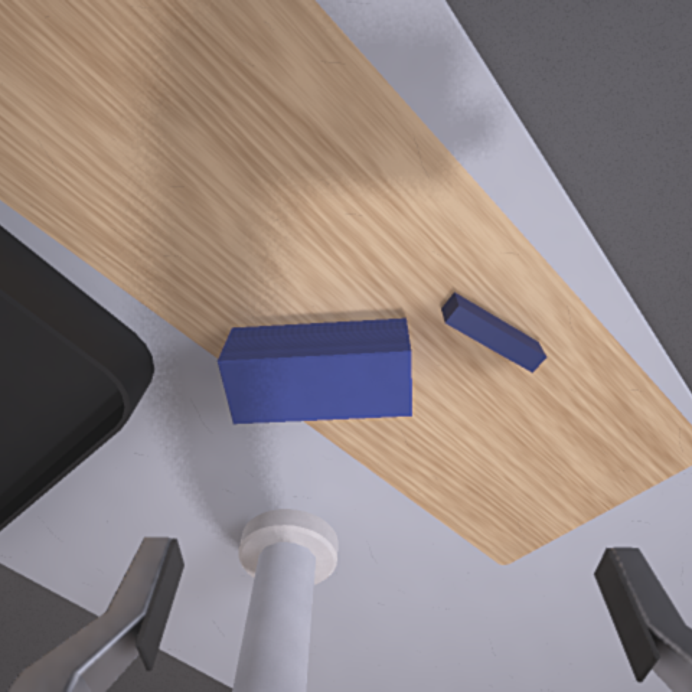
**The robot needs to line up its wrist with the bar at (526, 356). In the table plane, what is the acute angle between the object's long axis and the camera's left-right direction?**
31°

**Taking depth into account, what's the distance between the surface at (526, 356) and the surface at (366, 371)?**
11.0 cm

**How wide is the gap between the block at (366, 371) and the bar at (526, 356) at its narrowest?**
2.4 cm

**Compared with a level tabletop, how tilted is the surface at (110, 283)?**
2°

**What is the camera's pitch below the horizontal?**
58°

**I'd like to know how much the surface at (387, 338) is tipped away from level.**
90°

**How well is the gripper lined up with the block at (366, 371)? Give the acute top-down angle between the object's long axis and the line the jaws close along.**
5°

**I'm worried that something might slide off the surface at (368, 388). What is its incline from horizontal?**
0°

